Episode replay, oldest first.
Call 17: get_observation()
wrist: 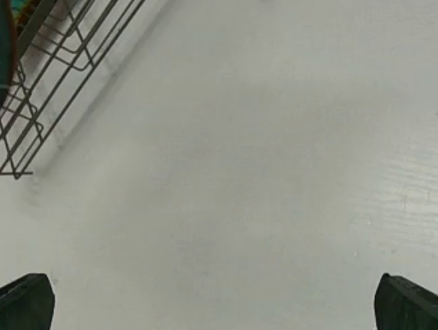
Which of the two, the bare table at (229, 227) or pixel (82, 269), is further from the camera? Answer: pixel (82, 269)
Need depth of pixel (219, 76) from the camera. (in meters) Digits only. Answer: 0.463
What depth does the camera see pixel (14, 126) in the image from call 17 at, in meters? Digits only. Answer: 0.679
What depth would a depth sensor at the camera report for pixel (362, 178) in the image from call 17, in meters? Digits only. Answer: 0.355
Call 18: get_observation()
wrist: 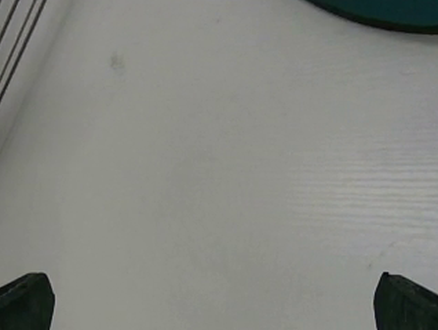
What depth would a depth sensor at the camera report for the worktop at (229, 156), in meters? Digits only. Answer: 0.374
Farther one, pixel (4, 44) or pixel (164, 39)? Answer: pixel (4, 44)
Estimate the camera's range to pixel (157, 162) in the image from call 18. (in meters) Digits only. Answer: 0.416
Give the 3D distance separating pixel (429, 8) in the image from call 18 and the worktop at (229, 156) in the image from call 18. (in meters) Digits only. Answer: 0.153
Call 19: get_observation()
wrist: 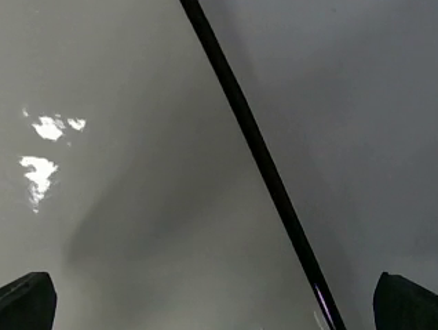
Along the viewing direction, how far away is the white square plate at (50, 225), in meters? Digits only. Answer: 0.160
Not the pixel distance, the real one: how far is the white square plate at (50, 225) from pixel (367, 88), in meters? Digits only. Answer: 0.098
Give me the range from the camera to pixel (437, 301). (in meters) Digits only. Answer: 0.115
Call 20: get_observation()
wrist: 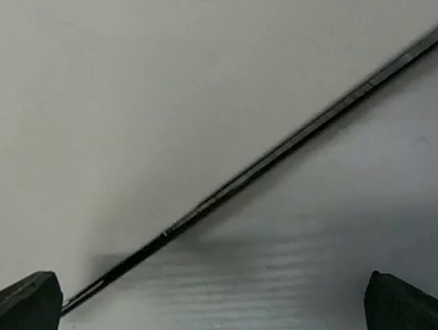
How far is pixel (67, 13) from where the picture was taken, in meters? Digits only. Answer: 0.169
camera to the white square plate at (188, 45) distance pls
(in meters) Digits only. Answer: 0.157
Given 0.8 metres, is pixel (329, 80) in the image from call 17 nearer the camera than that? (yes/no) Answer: yes
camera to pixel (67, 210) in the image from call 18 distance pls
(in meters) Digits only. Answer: 0.477
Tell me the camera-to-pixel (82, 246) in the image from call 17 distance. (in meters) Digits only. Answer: 0.547
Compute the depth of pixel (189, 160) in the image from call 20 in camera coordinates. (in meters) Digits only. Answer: 0.162
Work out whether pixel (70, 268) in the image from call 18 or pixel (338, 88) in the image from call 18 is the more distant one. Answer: pixel (70, 268) in the image from call 18
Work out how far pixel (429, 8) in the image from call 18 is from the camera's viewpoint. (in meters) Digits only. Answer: 0.284
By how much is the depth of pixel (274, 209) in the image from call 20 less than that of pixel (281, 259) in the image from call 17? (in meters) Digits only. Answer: 0.229
